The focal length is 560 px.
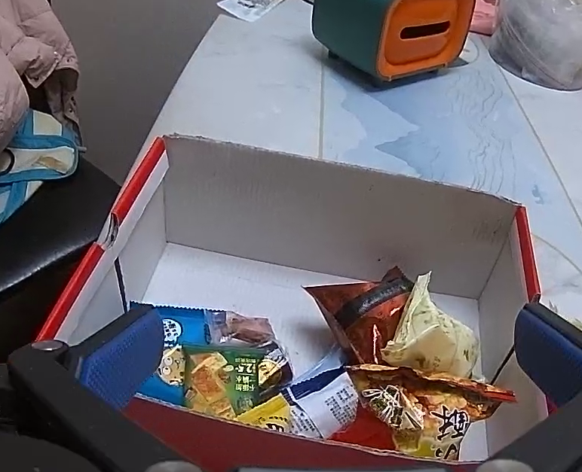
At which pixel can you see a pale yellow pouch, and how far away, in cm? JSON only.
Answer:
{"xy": [433, 336], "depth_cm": 32.3}

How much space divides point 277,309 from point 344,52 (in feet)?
1.35

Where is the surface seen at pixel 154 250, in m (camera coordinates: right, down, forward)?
(-0.106, 0.012, 0.434)

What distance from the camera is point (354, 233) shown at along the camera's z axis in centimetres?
43.0

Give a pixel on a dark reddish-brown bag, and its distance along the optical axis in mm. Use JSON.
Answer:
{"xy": [366, 306], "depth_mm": 375}

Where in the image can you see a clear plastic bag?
(554, 16)

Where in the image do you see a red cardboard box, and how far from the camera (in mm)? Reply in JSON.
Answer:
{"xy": [528, 268], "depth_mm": 346}

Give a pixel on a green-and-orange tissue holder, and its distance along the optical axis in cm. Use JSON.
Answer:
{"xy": [396, 27], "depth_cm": 65.1}

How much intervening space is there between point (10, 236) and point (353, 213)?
660 millimetres

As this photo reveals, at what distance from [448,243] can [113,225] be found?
9.64 inches

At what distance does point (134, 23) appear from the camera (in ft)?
3.88

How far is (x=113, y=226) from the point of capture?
340 mm

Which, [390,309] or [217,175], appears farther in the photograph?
[217,175]

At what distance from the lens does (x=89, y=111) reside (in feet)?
4.43

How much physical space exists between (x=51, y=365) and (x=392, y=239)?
1.175 ft

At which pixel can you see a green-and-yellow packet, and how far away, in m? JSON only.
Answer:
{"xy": [226, 377], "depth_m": 0.342}

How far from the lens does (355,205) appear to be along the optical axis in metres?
0.41

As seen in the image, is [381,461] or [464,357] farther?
[464,357]

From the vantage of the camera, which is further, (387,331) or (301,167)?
(301,167)

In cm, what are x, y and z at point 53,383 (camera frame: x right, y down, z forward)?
(-3.9, 2.5, 8.5)

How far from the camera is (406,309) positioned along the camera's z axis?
343 mm

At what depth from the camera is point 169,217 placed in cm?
45.1

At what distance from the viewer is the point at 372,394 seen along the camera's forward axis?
0.28 metres
